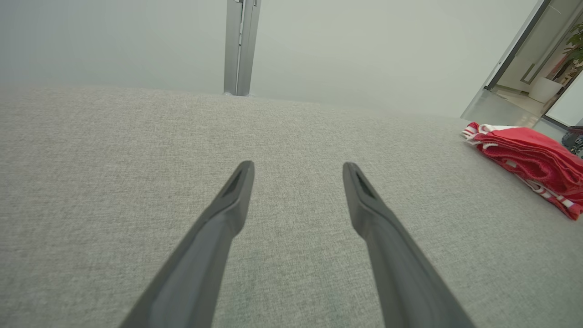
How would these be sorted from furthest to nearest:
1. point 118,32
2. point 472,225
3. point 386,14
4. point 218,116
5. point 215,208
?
point 386,14
point 118,32
point 218,116
point 472,225
point 215,208

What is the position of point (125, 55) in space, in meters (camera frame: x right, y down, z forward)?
(-0.399, -0.241, 0.515)

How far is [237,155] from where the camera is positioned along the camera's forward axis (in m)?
0.214

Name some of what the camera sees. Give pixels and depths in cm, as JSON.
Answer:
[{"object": "metal post", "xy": [234, 45], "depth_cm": 56.9}]

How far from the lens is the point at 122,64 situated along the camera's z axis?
1.716 feet

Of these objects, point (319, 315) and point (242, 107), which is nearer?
point (319, 315)

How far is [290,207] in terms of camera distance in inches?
7.01

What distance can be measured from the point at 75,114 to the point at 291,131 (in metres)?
0.228

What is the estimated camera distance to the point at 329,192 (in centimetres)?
20.1

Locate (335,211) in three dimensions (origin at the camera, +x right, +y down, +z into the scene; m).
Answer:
(0.037, 0.047, 0.186)

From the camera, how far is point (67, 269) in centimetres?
11.1

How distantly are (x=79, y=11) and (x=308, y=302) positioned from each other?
681 millimetres

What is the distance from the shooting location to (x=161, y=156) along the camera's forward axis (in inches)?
7.51

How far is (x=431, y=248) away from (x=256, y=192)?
0.499ft

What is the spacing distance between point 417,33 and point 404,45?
50 mm

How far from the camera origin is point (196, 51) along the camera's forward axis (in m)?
0.553

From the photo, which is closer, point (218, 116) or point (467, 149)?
point (218, 116)

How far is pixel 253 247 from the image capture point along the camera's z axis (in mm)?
146
